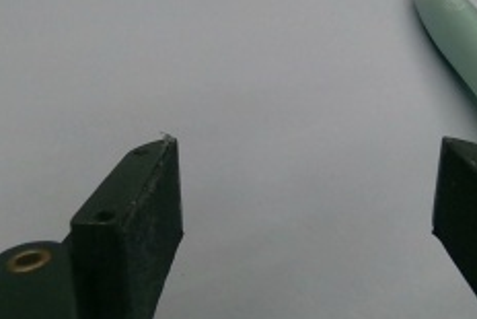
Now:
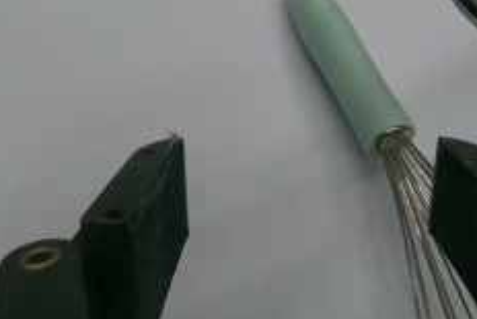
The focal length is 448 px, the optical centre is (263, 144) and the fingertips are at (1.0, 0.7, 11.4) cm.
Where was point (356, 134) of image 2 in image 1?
out of view
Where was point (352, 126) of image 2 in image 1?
out of view
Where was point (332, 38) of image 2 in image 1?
[472, 37]
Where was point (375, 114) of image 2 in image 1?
out of view
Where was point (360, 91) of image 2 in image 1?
out of view
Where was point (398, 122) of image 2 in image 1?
out of view
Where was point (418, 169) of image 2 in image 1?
out of view
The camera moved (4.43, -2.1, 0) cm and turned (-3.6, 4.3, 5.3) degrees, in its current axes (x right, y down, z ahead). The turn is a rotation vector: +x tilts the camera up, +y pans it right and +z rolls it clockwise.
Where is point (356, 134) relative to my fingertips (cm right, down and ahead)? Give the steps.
Match in image 1: out of view, so can't triangulate
Depth by eye ≈ 19.0 cm
Right of the camera = (x − centre x) × depth / focal length = (356 − 263) × 19.0 / 448 = 3.9 cm
Down from the camera = (y − centre y) × depth / focal length = (134 − 144) × 19.0 / 448 = -0.4 cm
Offset = (right, down, depth) − fingertips = (3.9, -0.4, 19.0) − (1.0, 0.7, 11.4) = (2.9, -1.1, 7.6) cm
Between the fingers? no
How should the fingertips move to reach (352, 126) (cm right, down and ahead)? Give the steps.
Match in image 1: out of view, so can't triangulate
Depth by eye ≈ 19.4 cm
Right of the camera = (x − centre x) × depth / focal length = (352 − 263) × 19.4 / 448 = 3.9 cm
Down from the camera = (y − centre y) × depth / focal length = (126 − 144) × 19.4 / 448 = -0.8 cm
Offset = (right, down, depth) − fingertips = (3.9, -0.8, 19.4) − (1.0, 0.7, 11.4) = (2.9, -1.5, 8.0) cm
Between the fingers? no
